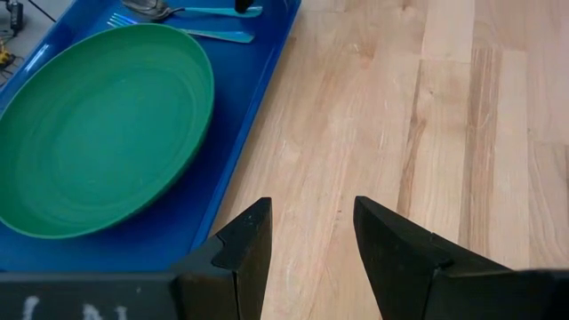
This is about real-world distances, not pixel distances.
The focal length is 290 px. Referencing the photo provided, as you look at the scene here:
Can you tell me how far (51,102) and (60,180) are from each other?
0.104 m

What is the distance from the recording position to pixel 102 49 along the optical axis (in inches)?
13.70

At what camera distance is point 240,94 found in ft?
1.063

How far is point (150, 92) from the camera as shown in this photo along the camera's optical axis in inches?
13.35

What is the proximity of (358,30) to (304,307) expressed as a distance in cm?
29.6

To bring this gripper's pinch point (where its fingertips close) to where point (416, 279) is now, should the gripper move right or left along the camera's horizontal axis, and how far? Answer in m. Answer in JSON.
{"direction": "right", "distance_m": 0.019}

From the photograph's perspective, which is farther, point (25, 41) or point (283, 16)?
point (25, 41)

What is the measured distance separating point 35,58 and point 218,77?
27.3 cm

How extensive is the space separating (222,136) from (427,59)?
0.228 metres

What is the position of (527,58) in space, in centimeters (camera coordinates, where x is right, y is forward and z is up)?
(23.3, 27.6, 10.2)

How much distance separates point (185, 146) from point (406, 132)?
0.711 ft

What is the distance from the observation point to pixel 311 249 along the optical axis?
238 millimetres

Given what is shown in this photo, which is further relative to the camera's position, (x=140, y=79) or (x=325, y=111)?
(x=140, y=79)

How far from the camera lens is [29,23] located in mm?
2262

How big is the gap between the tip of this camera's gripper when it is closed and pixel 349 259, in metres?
0.138

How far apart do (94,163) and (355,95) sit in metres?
0.289

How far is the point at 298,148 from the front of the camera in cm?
28.1

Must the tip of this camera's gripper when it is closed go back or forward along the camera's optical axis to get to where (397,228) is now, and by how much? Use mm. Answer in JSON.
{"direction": "back", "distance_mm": 32}

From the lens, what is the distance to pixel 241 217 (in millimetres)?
86

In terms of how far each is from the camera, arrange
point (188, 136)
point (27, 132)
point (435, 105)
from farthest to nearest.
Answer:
1. point (27, 132)
2. point (188, 136)
3. point (435, 105)

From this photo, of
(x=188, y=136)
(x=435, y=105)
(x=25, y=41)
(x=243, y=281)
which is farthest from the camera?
(x=25, y=41)

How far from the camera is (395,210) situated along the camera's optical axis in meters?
0.238

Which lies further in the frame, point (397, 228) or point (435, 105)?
point (435, 105)

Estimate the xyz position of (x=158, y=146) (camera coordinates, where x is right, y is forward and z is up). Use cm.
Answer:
(-13.6, 30.6, 1.8)

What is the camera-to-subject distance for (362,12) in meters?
0.345

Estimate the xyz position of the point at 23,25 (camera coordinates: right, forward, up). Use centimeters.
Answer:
(-208.4, 226.3, 109.2)

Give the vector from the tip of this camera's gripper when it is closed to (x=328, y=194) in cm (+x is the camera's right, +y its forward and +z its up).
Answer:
(2.7, 14.6, -0.8)
